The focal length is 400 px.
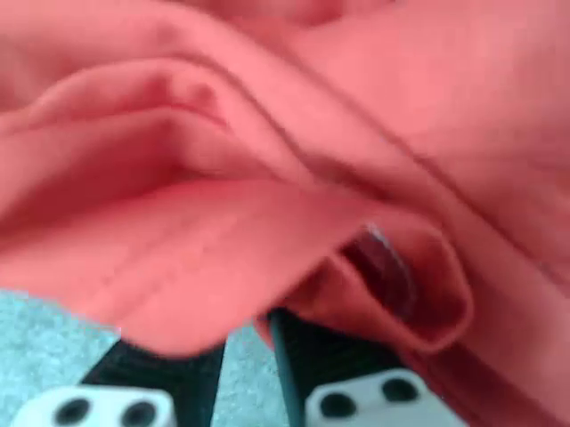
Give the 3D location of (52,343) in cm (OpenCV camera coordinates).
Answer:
(-8.9, 5.4, 15.9)

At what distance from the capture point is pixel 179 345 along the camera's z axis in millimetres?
87

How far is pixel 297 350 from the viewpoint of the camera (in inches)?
3.54

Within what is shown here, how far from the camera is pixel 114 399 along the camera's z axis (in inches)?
2.84

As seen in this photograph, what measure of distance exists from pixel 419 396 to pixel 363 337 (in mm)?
20

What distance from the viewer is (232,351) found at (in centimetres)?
15.7

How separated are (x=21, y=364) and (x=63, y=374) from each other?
0.058 feet

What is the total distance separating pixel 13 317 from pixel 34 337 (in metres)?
0.011

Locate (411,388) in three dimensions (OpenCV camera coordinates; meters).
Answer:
(0.025, 0.034, 0.077)

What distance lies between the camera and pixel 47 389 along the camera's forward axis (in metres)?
0.170

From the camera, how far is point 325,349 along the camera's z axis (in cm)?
9.0

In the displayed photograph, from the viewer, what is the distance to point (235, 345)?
0.156 m

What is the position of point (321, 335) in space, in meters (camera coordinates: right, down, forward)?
(0.010, 0.030, 0.095)

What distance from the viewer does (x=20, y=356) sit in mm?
163

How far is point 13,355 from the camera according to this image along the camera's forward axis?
164 millimetres

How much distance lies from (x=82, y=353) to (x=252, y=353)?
0.067m

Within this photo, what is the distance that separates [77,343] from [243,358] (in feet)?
0.213
